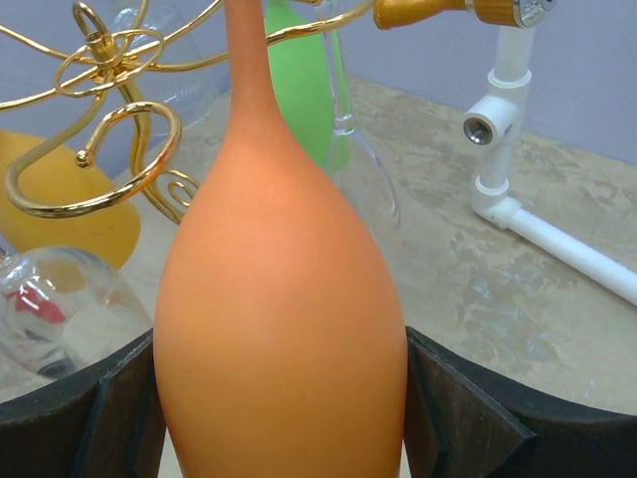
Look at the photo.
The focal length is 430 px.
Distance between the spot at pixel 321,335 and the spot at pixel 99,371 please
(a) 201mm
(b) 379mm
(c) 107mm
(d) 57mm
d
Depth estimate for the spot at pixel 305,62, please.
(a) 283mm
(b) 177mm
a
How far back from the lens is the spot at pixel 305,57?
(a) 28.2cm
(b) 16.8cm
a
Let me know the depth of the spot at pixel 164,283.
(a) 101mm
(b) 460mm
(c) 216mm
a
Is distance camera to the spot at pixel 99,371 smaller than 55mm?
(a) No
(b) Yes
a
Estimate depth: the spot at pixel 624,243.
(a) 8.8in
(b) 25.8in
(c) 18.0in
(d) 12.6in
c
